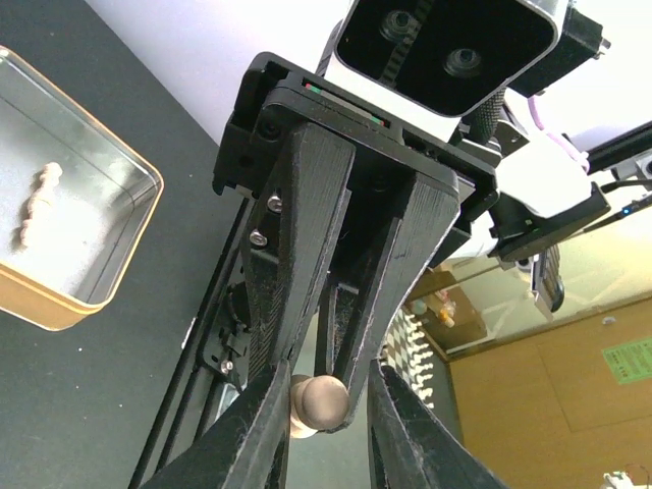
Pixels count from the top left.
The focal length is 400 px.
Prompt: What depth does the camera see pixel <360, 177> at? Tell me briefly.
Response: 13.7 centimeters.

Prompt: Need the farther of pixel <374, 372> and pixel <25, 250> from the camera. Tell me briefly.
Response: Pixel <25, 250>, it's more distant.

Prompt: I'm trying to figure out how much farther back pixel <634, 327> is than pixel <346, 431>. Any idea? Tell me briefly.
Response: About 232.5 centimeters.

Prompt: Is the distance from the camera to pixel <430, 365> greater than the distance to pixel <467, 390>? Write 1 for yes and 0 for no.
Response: 0

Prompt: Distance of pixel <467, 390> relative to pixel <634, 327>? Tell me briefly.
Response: ~133.7 centimeters

